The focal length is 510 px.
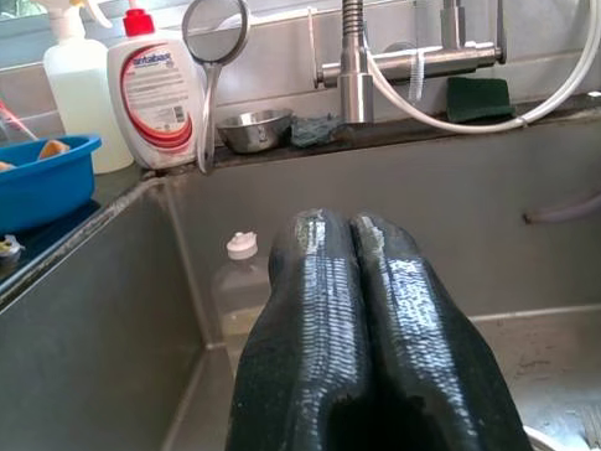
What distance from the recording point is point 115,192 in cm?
48.2

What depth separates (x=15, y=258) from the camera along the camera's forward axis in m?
0.362

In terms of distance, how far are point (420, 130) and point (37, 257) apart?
0.359 m

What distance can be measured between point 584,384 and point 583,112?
259 mm

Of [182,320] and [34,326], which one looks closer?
[34,326]

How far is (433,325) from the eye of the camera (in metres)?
0.063

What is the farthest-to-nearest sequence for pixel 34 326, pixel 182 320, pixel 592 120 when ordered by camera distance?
pixel 182 320 > pixel 592 120 > pixel 34 326

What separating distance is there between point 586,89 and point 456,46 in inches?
6.09

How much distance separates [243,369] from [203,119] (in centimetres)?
48.8

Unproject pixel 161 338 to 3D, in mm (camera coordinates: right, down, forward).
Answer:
(-135, 110, 497)

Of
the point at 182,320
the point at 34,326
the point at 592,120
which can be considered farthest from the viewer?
the point at 182,320

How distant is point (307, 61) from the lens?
54.1cm

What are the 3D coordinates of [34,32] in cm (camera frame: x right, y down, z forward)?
(-34.1, -24.7, 63.9)

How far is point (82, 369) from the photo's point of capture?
1.219ft

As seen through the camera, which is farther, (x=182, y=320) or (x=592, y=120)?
(x=182, y=320)

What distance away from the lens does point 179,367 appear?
53.0cm

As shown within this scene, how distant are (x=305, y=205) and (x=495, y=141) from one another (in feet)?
0.656

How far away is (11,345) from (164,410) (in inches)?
8.32

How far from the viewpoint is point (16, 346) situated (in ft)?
1.019

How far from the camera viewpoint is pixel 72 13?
52.4 centimetres

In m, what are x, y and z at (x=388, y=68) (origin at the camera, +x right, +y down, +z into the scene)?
(0.087, -0.155, 0.488)

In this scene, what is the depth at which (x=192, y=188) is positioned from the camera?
0.535 m

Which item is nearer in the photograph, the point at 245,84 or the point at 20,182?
the point at 20,182
